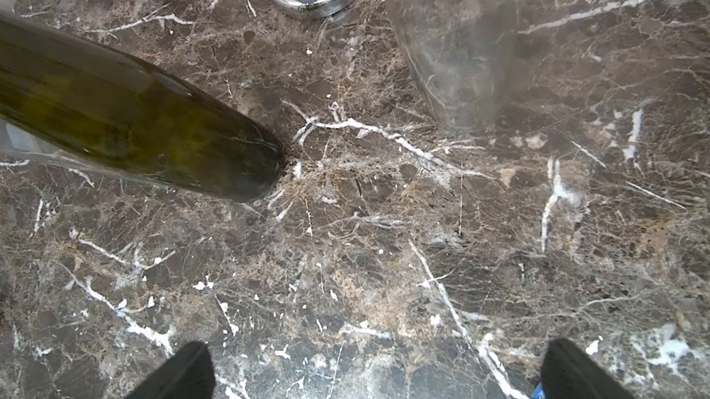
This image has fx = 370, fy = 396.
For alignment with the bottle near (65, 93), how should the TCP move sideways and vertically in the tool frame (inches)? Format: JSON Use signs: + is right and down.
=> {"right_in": -6.5, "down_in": -1.1}
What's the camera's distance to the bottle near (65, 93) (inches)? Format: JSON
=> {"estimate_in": 7.5}
